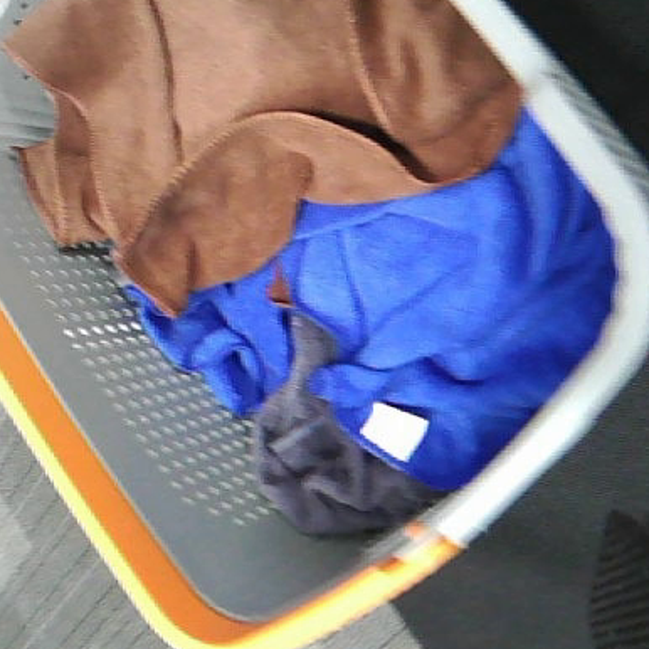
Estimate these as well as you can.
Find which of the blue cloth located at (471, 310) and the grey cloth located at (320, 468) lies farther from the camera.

The grey cloth

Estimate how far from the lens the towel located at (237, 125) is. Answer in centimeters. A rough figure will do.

~39 cm

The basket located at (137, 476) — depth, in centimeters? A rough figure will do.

~40 cm

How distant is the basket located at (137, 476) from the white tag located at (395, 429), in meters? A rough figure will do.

~0.13 m

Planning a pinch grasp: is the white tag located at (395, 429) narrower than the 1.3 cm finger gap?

No

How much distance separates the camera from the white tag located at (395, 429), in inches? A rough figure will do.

~16 in

